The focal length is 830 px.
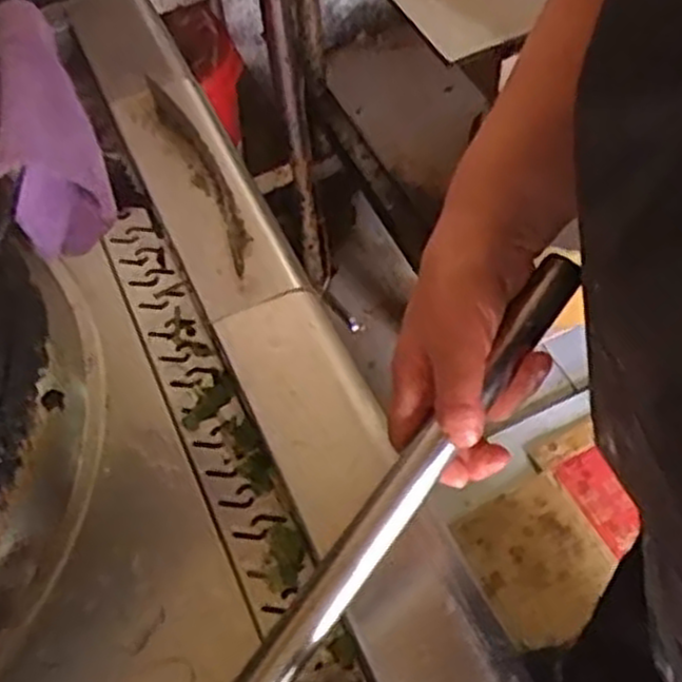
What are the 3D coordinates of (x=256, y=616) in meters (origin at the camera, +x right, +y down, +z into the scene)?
(-0.053, 0.173, 0.516)

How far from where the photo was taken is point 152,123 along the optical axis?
0.69 meters

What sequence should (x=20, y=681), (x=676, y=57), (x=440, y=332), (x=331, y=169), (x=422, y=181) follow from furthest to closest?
(x=331, y=169), (x=422, y=181), (x=20, y=681), (x=440, y=332), (x=676, y=57)

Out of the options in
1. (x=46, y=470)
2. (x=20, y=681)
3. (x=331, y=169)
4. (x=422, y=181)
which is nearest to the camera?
(x=20, y=681)

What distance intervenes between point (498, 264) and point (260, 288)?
219mm

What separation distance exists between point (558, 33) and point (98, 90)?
1.625 feet

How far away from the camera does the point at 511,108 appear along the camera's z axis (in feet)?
1.38

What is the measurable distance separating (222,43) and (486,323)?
83.1 centimetres

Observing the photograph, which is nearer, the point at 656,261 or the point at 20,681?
the point at 656,261

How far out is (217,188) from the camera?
640mm

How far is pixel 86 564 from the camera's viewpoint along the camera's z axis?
21.21 inches

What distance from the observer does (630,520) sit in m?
1.29

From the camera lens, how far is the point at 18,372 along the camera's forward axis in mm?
577

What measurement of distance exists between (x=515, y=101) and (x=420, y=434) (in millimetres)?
178

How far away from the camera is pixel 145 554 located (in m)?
0.54

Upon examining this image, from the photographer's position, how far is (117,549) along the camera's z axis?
0.54 meters

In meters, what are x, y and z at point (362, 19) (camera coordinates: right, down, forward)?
(0.041, -0.627, 1.633)

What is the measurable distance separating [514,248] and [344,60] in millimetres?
1275

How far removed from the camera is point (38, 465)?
1.794 feet

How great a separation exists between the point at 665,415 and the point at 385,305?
54.44 inches

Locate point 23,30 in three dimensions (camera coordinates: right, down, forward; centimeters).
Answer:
(-15.9, -15.6, 41.8)

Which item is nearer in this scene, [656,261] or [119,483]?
[656,261]

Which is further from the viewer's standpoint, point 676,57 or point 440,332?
point 440,332
